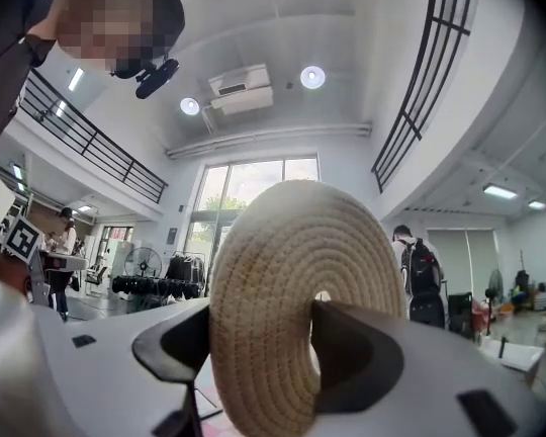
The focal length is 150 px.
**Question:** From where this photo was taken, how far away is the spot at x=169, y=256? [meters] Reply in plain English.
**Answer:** The spot at x=169, y=256 appears at a camera distance of 3.365 meters.

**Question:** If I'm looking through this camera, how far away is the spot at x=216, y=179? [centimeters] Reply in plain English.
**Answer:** Looking through the camera, the spot at x=216, y=179 is about 445.1 centimeters away.

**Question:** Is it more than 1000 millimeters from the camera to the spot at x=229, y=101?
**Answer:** yes

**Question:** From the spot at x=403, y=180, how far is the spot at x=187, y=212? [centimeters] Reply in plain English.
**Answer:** A straight line from the spot at x=403, y=180 to the spot at x=187, y=212 would be 478.6 centimeters long.

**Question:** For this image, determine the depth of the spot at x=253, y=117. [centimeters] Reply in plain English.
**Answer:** The range from the camera to the spot at x=253, y=117 is 433.2 centimeters.

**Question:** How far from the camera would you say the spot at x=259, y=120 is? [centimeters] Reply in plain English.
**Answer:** The distance between the lens and the spot at x=259, y=120 is 440.3 centimeters.

